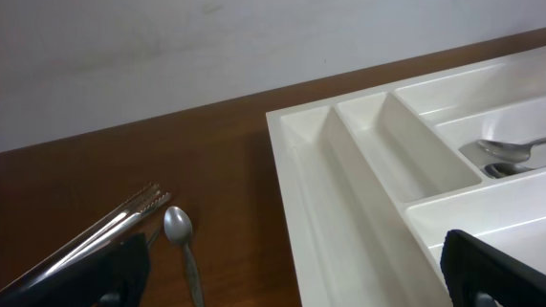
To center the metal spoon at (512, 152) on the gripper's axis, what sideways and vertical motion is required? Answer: 24.2 centimeters right and 9.5 centimeters down
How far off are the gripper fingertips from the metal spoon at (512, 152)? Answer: Approx. 35.0 centimeters
